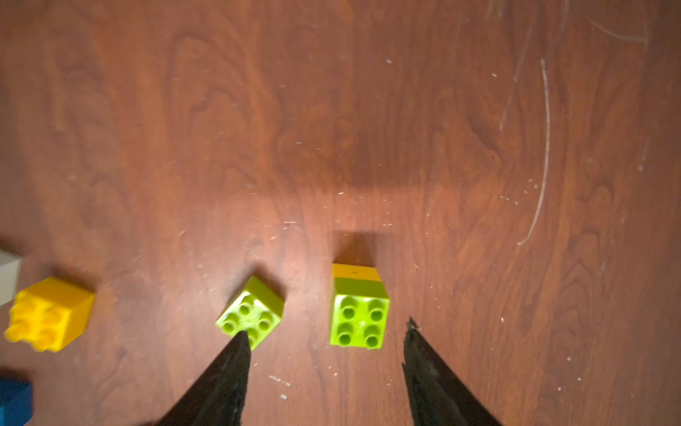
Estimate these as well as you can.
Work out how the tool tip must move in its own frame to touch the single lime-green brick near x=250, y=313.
left 5.3 cm, then down 3.4 cm, then forward 4.5 cm
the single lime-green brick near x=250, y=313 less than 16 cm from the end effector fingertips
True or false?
true
